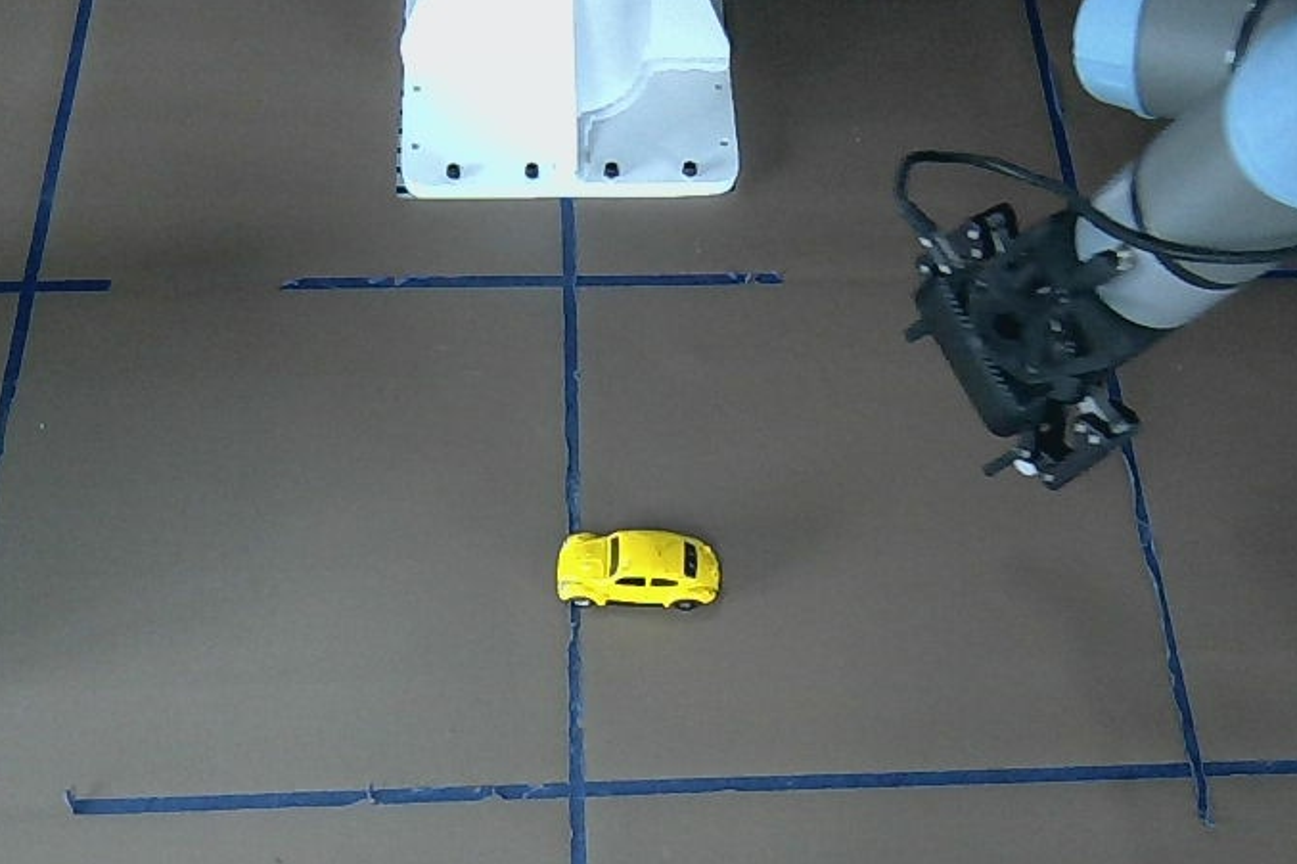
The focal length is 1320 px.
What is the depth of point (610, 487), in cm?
92.0
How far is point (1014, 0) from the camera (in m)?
1.133
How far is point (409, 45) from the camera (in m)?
1.052
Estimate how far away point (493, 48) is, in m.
1.033
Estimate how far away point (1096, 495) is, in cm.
93.9
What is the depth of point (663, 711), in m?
0.856
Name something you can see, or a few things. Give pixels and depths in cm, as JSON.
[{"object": "yellow beetle toy car", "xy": [677, 569], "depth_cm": 86.6}, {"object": "white pedestal column base", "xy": [535, 64], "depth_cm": 100.4}]
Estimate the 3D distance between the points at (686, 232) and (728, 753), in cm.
42.2
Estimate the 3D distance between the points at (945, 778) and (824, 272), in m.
0.406
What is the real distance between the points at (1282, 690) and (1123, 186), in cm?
44.3
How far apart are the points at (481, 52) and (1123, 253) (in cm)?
65.9
